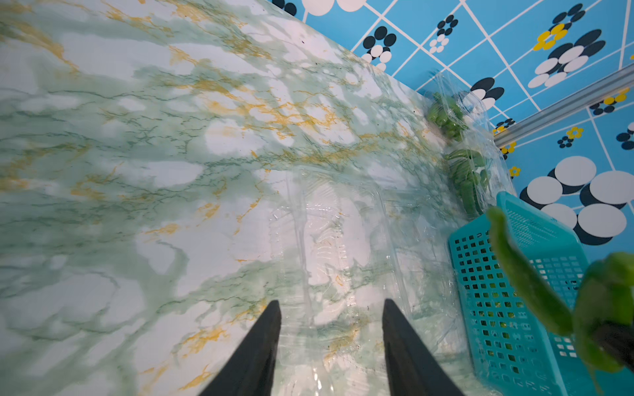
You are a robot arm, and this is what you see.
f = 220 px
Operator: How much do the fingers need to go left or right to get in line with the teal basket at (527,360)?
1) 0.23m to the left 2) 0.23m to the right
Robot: 2
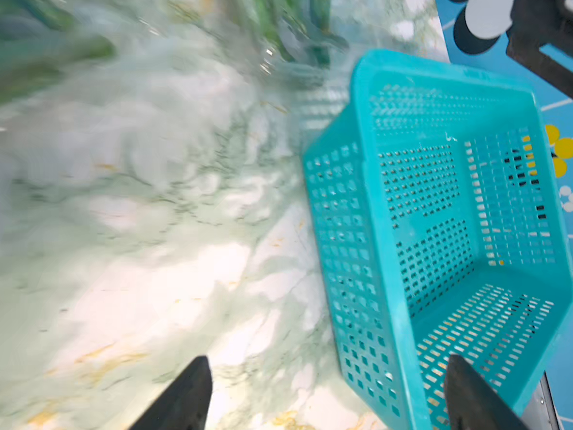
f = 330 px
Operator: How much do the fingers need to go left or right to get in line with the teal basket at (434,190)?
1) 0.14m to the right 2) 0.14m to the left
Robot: 1
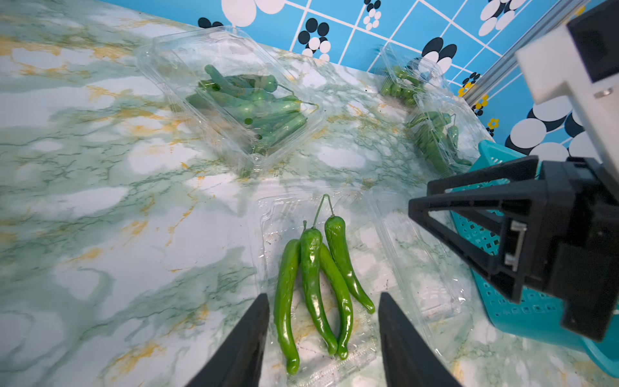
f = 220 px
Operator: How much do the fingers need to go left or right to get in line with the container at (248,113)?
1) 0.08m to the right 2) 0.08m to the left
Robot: 2
